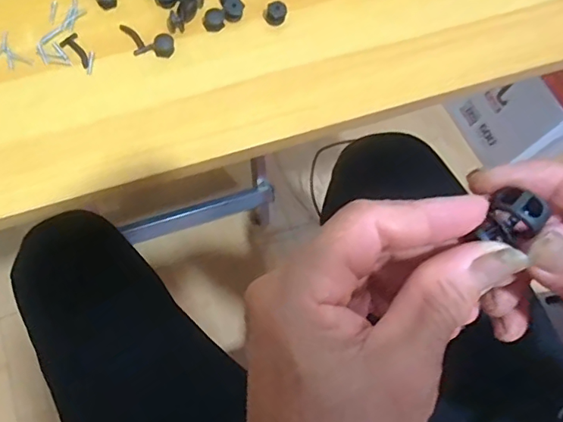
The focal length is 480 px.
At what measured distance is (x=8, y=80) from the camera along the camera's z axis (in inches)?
11.67

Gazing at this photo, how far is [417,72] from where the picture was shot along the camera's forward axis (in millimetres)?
358

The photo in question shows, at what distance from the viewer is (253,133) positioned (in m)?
0.317

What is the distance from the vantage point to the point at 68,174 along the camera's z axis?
0.918 feet

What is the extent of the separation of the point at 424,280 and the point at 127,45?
255 mm

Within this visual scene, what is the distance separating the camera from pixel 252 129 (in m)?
0.318

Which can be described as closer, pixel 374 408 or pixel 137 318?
pixel 374 408

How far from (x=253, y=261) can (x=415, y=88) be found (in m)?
0.504

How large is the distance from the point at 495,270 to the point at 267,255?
0.650 meters

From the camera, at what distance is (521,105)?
0.873 m

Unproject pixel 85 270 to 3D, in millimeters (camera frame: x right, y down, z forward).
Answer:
(-167, 50, 385)

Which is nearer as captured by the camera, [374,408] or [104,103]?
[374,408]

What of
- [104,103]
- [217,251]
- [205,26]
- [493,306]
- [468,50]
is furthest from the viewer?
[217,251]

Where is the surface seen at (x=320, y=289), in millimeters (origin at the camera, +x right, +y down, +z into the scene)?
(11, 24, 149)

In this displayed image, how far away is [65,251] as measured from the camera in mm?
381

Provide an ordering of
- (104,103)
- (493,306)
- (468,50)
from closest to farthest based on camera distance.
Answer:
(493,306) → (104,103) → (468,50)

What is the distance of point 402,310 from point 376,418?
0.035 m

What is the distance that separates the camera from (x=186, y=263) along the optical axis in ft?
2.739

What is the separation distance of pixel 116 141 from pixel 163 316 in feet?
0.584

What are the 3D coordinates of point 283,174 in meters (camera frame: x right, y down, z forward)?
(-0.002, -0.063, 0.874)

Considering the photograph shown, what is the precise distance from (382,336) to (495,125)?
848 mm

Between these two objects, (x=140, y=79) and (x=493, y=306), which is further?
(x=140, y=79)

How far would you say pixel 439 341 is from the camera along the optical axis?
0.157 metres
